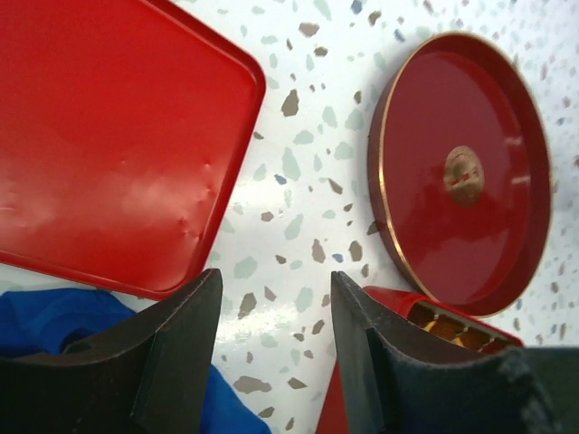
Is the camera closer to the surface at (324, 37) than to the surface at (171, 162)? nope
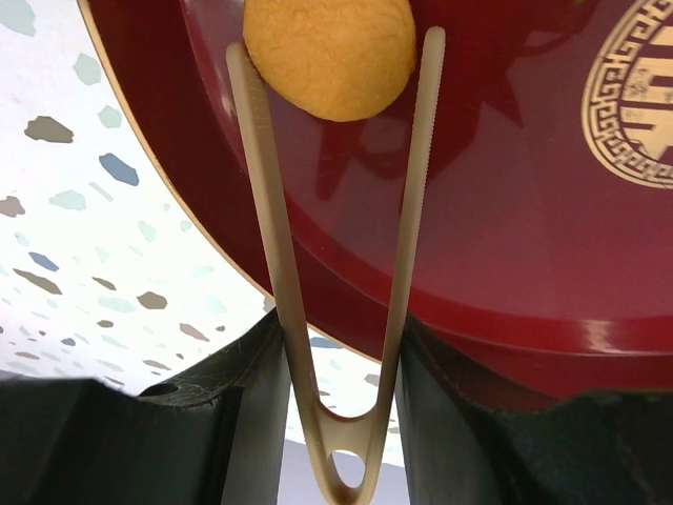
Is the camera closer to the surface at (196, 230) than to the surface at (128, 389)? yep
